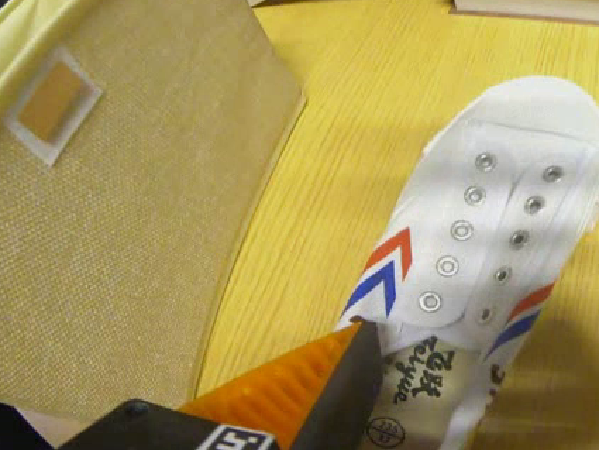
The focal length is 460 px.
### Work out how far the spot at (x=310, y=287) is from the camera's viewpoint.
About 25.5 cm.

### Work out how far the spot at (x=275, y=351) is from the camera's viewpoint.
About 24.7 cm.

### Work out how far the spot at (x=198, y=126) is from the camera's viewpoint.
About 23.3 cm.

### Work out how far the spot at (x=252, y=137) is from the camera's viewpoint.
About 27.7 cm.

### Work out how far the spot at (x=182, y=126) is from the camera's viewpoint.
About 22.2 cm.

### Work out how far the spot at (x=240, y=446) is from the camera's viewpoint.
About 8.7 cm.

